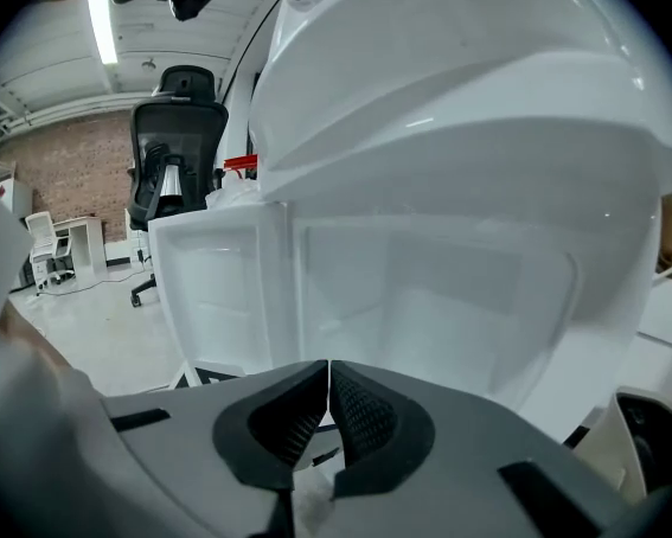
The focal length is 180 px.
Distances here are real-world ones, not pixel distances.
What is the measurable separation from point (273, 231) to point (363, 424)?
211mm

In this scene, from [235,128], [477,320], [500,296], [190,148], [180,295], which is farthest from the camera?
[235,128]

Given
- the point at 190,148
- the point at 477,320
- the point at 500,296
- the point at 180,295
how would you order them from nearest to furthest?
the point at 500,296
the point at 477,320
the point at 180,295
the point at 190,148

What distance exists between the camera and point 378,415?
0.200 ft

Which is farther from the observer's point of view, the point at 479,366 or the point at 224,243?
the point at 224,243

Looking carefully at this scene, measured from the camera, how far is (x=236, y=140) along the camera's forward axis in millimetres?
1762

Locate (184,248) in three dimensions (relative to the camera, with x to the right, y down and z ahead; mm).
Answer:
(-282, -42, 274)

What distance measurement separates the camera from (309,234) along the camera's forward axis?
0.21 m

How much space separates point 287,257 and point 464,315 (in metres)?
0.26

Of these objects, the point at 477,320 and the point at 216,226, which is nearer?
the point at 477,320

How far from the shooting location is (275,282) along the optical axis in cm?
23.0

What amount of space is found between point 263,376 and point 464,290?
0.26 meters

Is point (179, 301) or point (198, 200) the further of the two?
point (198, 200)

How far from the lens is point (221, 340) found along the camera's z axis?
1.035 feet

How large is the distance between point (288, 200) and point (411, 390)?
0.21 metres

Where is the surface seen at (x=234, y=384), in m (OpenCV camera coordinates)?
(-0.043, 0.049, 0.061)

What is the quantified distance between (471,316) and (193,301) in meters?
0.48

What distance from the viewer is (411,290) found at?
0.28 metres

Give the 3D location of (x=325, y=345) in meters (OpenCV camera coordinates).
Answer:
(-0.017, 0.123, 0.273)

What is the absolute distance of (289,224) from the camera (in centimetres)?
21.2

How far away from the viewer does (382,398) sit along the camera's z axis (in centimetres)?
6.2

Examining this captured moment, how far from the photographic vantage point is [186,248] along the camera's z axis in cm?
27.3

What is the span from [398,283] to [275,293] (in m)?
0.20
